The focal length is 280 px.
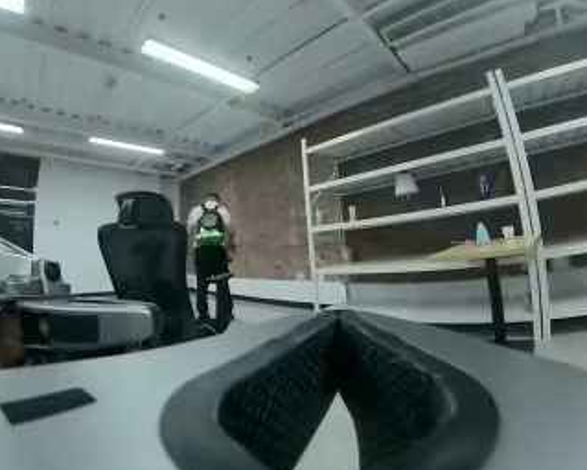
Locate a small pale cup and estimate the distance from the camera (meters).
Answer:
(510,233), 1.392 meters

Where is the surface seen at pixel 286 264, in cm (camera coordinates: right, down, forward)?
(-10.7, 42.1, 405.5)

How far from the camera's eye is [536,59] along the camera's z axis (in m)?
1.660

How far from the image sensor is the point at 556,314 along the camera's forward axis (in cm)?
138.1

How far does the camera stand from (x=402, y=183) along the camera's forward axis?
7.391 feet

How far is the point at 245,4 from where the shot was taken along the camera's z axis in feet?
6.071

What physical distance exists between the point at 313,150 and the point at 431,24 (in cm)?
166.0

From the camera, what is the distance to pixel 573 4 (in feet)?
3.434

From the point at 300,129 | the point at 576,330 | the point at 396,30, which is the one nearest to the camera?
the point at 576,330

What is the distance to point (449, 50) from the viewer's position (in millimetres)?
1979

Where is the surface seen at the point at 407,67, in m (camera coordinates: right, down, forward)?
(1.180, -1.751, 2.415)

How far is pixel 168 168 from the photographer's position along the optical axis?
614.1cm

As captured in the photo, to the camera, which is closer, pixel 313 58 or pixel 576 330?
pixel 576 330

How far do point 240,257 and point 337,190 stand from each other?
7.934 feet

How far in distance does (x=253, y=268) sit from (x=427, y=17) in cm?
411.3

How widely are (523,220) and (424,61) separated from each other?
1.822 metres

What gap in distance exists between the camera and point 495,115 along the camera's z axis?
1.943 metres

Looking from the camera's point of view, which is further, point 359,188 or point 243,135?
point 243,135
